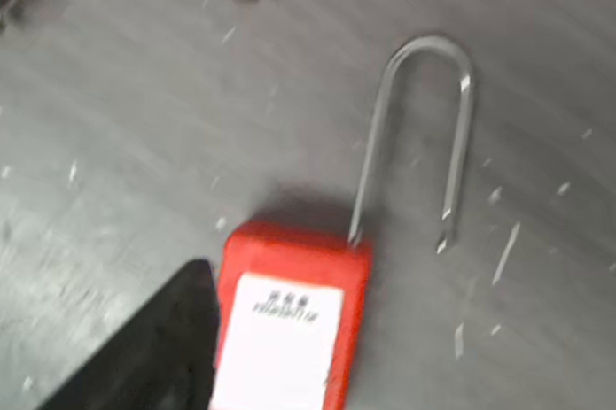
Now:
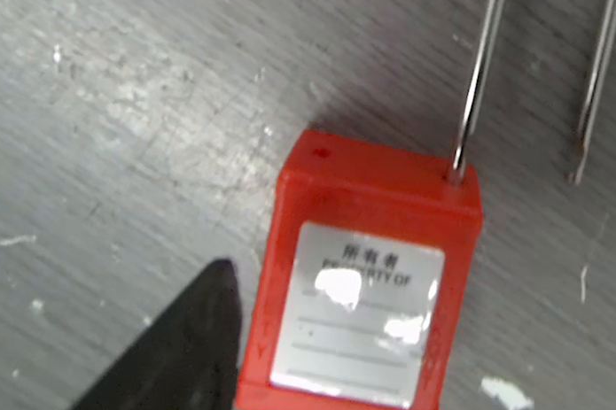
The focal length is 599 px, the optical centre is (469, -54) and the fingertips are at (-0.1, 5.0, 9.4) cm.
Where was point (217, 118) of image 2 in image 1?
[183, 215]
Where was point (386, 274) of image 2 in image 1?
[300, 312]
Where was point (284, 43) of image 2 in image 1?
[235, 156]
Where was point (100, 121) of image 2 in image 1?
[98, 223]
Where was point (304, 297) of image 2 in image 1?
[239, 336]
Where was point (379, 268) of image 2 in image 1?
[295, 308]
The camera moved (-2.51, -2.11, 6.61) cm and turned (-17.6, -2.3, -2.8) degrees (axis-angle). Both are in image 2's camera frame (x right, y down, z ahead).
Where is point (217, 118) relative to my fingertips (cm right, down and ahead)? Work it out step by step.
In image 1: (183, 215)
Lens distortion: small, but non-square pixels can throw off triangulation
Estimated depth ≈ 12.7 cm
Right of the camera ≈ -5.3 cm
Down from the camera ≈ 3.4 cm
Offset = (right, down, depth) − fingertips = (-5.3, 3.4, 12.7) − (-0.1, 5.0, 9.4) = (-5.2, -1.6, 3.3) cm
Between the fingers? no
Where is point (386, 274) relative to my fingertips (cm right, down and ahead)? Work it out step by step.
In image 1: (300, 312)
Lens distortion: small
Corrected for the turn = (300, 312) rotated by (17.6, 2.3, 2.8) degrees = (333, 85)
Shift in y = 85 − 274 = -189 px
Pixels from centre = 85 − (-54) = 139 px
Depth = (focal length × move down − pixels from centre × move ahead) / shift = (599 × (-2.11) − 139 × 6.61) / (-189) = (-1263.89 − 918.79) / (-189) = -2182.68 / (-189) = 11.5 cm
Right of the camera ≈ -1.6 cm
Down from the camera ≈ 5.9 cm
Offset = (right, down, depth) − fingertips = (-1.6, 5.9, 11.5) − (-0.1, 5.0, 9.4) = (-1.5, 0.9, 2.1) cm
Between the fingers? maybe
